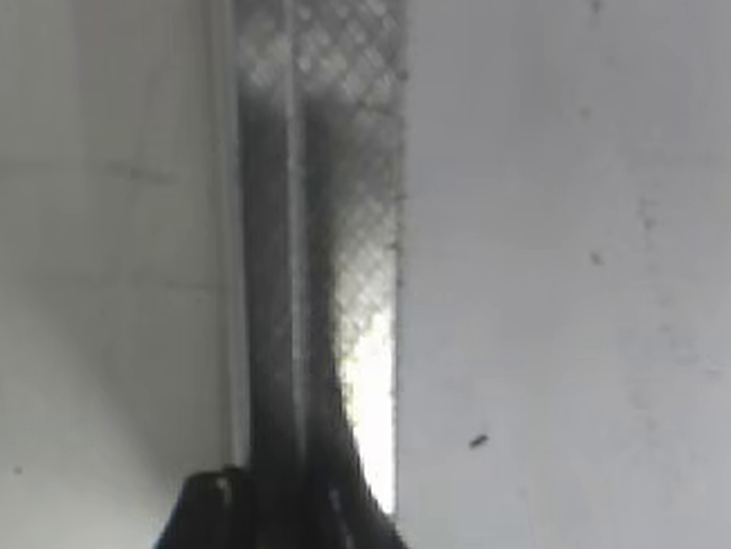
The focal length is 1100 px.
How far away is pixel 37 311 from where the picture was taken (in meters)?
0.11

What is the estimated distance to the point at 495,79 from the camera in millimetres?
100

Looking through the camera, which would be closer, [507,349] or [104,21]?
[104,21]

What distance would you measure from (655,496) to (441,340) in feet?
0.10

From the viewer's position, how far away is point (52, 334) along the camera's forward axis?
110 millimetres

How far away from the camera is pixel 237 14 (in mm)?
93

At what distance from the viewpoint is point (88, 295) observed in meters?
0.11

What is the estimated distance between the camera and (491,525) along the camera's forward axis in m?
0.13

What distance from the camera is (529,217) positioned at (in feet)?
0.35

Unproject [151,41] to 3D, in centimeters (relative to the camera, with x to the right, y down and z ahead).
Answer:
(-1.8, -2.0, 9.3)

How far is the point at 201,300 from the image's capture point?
0.337 feet

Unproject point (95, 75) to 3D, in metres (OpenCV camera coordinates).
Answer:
(-0.025, -0.018, 0.100)

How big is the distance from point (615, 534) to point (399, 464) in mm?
26

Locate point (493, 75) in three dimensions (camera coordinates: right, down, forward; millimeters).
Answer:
(11, -18, 100)

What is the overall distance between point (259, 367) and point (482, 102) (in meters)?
0.03

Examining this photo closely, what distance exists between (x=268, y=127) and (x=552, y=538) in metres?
0.06

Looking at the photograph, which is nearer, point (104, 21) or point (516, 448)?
point (104, 21)

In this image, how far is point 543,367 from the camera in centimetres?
11.8

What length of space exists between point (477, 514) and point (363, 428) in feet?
0.06

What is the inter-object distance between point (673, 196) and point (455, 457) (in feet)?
0.12
